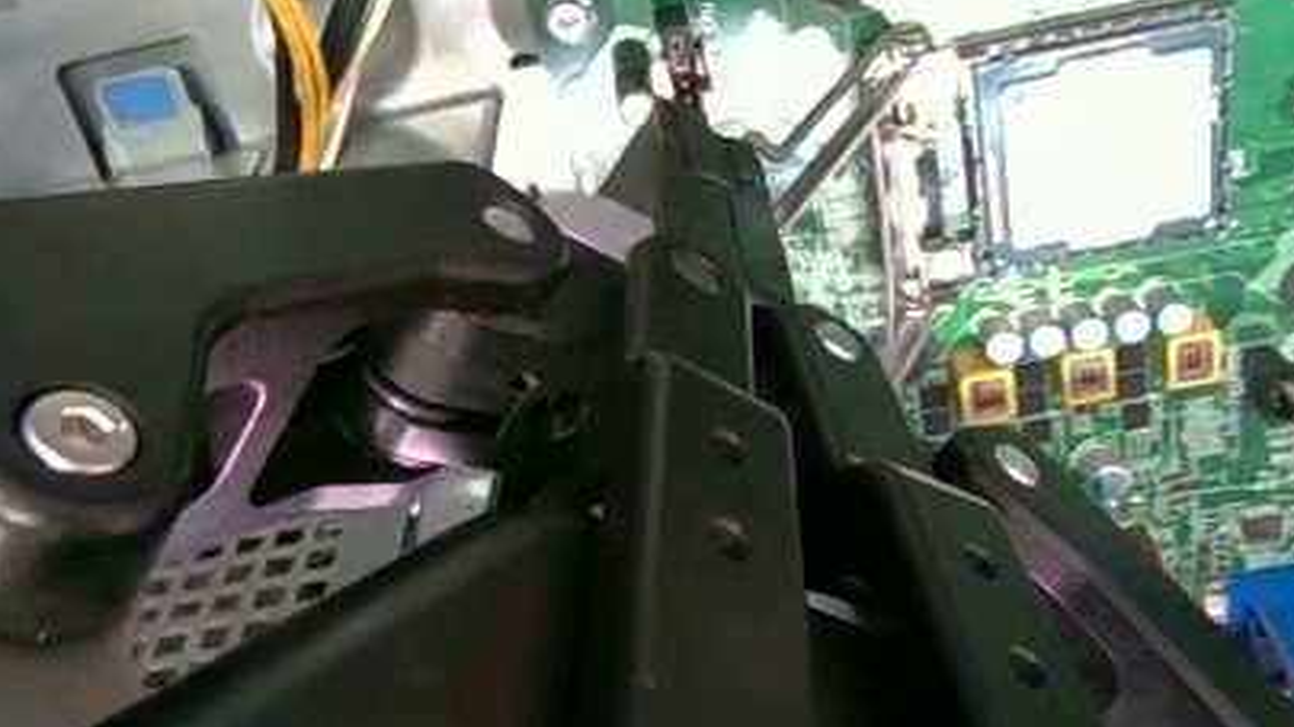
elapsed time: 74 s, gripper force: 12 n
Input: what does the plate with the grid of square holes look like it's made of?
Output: metal, by the look of it
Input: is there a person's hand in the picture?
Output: no, there isn't
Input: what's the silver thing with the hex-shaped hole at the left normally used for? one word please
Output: fastening
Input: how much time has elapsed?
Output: 74 s
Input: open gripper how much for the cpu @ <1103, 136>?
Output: 1.5 inches
